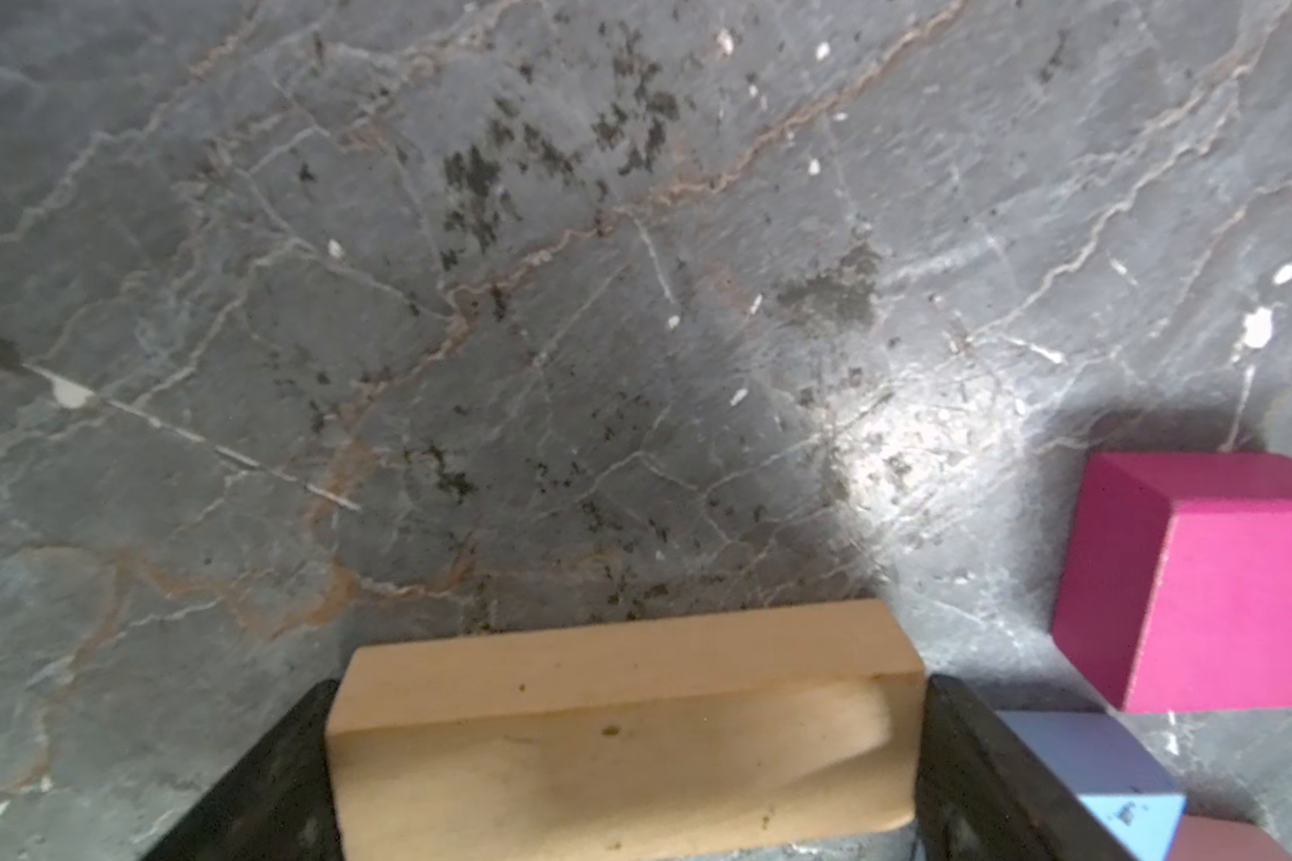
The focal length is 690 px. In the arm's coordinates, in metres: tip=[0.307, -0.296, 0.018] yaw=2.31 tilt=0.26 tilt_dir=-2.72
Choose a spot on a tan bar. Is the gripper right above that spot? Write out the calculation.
Tan bar: pixel (616, 773)
Going straight down, the gripper lands at: (634, 730)
Error right in the image ≈ -0.002 m
Error up in the image ≈ 0.002 m
Image right, in the arm's axes = (cos(yaw), sin(yaw)) = (cos(2.31), sin(2.31)) = (-0.674, 0.739)
Image up, in the arm's axes = (-sin(yaw), cos(yaw)) = (-0.739, -0.674)
Move = error right × image right + error up × image up = -0.002 × (-0.674, 0.739) + 0.002 × (-0.739, -0.674) = (0.000, -0.003) m
Goal = tip + move = (0.307, -0.296) + (0.000, -0.003) = (0.307, -0.299) m
Length of the move = √(0.000² + (-0.003)²) = 0.003 m
Lined up (within 0.02 m)? 0.003 < 0.02, so yes
